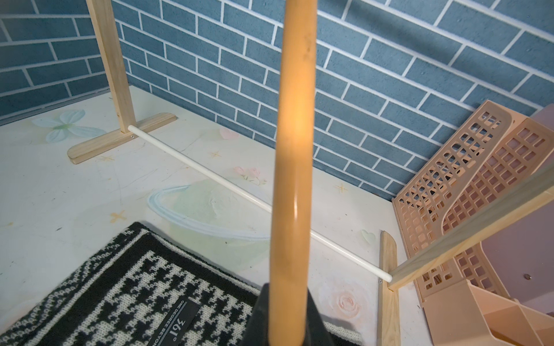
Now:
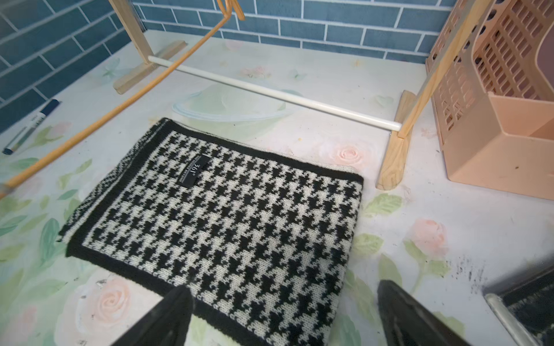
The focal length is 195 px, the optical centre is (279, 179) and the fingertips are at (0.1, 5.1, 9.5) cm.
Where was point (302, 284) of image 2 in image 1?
out of view
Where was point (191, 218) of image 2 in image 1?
out of view
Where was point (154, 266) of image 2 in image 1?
out of view
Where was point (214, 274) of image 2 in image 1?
out of view
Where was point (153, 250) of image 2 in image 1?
out of view
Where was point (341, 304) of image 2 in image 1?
out of view
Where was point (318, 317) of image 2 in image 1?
out of view
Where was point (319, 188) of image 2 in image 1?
out of view
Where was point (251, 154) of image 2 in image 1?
[251, 304]
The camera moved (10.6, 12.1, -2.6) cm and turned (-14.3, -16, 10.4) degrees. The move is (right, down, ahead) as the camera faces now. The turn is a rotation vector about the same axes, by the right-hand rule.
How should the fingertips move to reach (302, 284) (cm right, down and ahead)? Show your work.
Same point in image 1: out of view, so can't triangulate
Depth ~ 21.3 cm
Right of the camera ~ 2.5 cm
Down from the camera ~ 10.7 cm
Offset = (right, down, depth) - fingertips = (2.5, 10.7, 21.3) - (0.1, 5.1, 9.5) = (2.4, 5.6, 11.8) cm
Between the fingers? no
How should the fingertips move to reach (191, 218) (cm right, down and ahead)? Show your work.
Same point in image 1: out of view, so can't triangulate
Depth ~ 26.1 cm
Right of the camera ~ -11.8 cm
Down from the camera ~ 4.9 cm
Offset = (right, down, depth) - fingertips = (-11.8, 4.9, 26.1) - (0.1, 5.1, 9.5) = (-11.9, -0.2, 16.6) cm
Between the fingers? no
